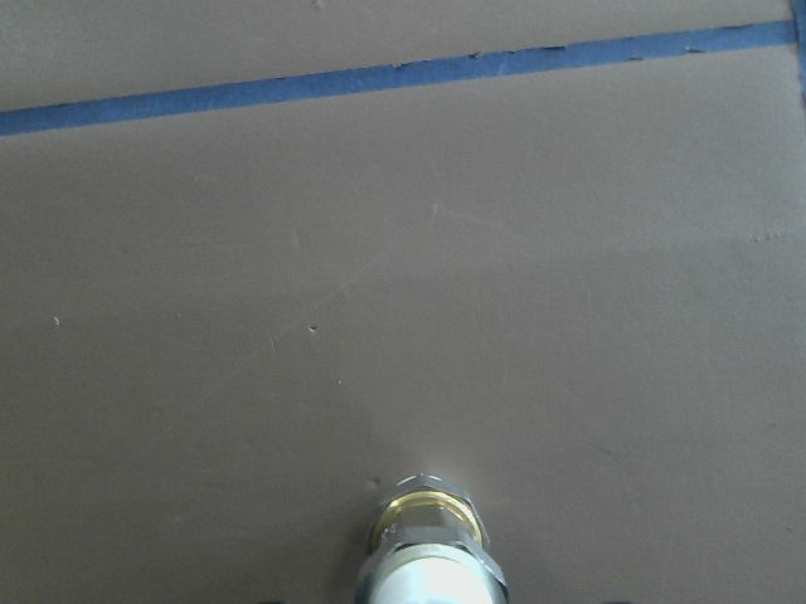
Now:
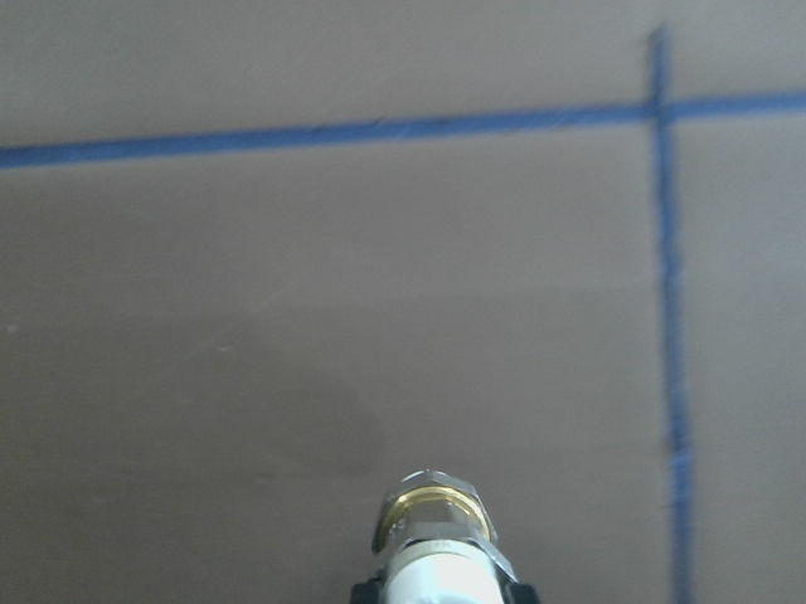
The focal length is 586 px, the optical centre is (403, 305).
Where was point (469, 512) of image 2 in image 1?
moved
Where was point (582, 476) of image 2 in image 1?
out of view
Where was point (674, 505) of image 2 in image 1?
out of view
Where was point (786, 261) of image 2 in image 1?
out of view
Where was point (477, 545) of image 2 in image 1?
moved
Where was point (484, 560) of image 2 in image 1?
moved
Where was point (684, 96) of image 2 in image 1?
out of view
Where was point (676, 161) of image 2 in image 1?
out of view
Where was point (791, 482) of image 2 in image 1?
out of view
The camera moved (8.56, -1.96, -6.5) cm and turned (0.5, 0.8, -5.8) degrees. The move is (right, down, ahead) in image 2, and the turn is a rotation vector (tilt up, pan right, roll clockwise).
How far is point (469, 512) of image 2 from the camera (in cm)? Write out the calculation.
Match in image 1: it moved, so can't triangulate
Depth ≈ 20.4 cm
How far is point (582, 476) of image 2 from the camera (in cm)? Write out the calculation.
Match in image 1: out of view, so can't triangulate
Depth ≈ 30.2 cm
